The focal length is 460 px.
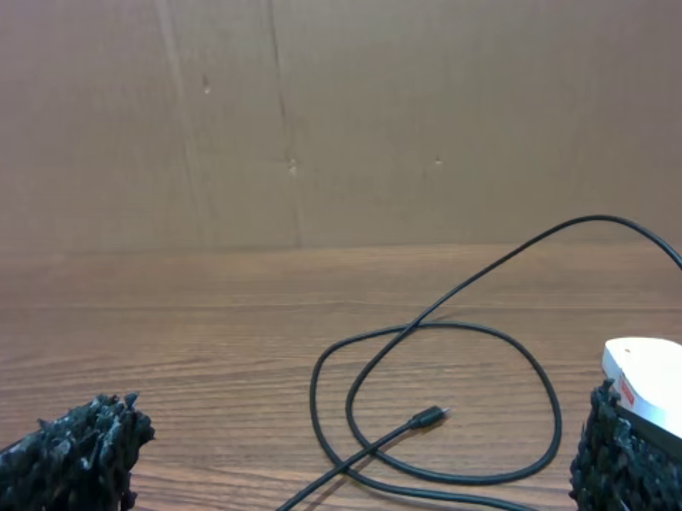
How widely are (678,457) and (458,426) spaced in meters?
0.279

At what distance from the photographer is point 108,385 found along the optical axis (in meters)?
0.419

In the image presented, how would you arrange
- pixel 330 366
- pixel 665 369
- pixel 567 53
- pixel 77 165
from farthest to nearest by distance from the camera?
pixel 77 165 → pixel 567 53 → pixel 330 366 → pixel 665 369

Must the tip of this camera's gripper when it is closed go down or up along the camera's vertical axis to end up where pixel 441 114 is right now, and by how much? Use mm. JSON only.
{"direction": "up", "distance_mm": 207}

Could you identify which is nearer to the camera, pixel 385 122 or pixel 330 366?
pixel 330 366

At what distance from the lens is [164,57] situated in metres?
0.590

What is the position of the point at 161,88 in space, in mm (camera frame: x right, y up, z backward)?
(-233, 217, -606)

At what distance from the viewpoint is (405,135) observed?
57.3cm

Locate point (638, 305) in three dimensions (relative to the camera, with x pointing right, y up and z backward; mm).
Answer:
(292, -49, -435)

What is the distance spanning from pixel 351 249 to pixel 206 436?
340mm

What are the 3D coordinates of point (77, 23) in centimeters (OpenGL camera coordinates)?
(-33.2, 29.4, -59.2)

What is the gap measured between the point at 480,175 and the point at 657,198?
0.216 meters

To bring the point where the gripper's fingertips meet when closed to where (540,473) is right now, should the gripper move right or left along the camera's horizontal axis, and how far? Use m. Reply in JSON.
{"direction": "right", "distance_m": 0.122}

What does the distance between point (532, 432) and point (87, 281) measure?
1.880ft

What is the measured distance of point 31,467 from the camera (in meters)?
0.068

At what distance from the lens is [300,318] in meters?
0.485

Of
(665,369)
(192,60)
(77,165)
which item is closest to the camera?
(665,369)

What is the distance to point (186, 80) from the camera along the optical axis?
59.6 centimetres

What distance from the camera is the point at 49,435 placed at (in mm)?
76

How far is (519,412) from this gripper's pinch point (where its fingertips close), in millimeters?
282

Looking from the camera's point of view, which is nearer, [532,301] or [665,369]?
[665,369]

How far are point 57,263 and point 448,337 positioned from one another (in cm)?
59.1

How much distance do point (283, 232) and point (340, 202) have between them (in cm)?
9.5

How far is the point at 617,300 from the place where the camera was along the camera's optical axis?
1.474 ft

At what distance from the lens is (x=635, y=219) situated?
0.560 meters

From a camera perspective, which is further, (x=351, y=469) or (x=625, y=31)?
(x=625, y=31)

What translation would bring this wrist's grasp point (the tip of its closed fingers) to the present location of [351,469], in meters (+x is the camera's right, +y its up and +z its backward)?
(0.003, -0.107, -0.209)
